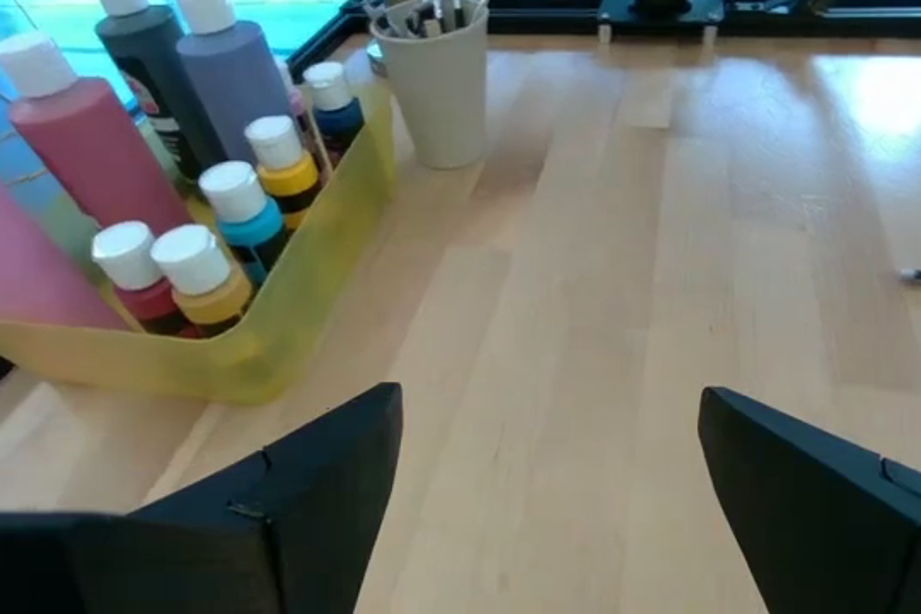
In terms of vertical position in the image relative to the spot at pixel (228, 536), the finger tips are further up.
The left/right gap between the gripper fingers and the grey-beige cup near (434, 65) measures 5.5 centimeters to the left.
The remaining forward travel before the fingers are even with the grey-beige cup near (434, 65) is 31.7 centimeters.
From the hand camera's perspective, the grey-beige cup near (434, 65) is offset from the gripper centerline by 8.6 centimeters up.
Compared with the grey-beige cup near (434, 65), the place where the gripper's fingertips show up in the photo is lower.
